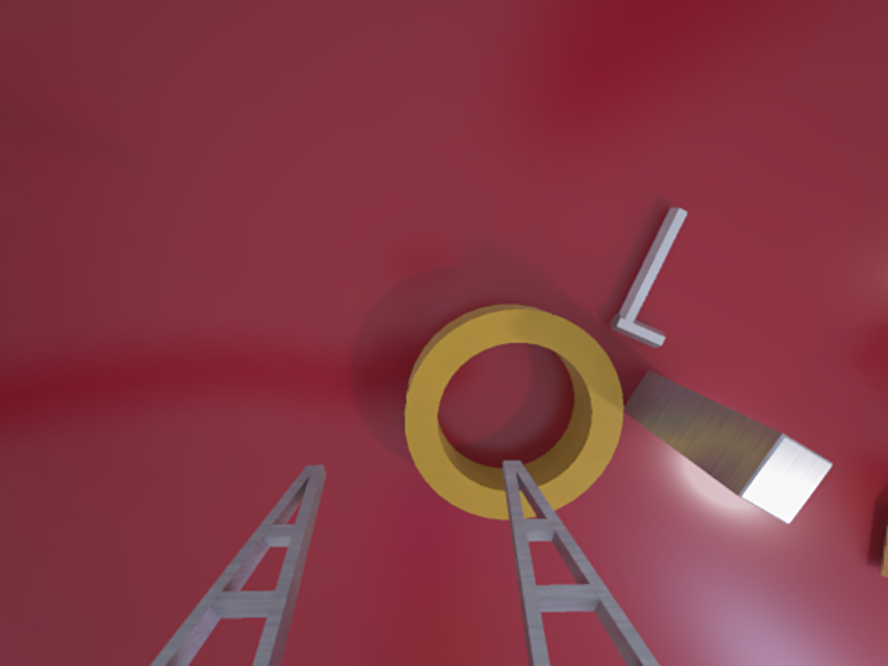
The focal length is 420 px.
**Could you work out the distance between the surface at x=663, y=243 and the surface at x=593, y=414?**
~9.2 cm

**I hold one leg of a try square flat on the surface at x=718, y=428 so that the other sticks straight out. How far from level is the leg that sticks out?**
~0°

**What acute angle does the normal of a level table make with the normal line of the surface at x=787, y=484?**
~0°

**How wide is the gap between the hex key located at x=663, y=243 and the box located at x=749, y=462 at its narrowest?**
~1.3 cm

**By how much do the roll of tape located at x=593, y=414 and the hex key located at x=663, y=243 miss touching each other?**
~1.4 cm

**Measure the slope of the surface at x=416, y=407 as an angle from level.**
~0°

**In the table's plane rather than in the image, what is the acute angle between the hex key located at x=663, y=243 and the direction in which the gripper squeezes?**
~65°

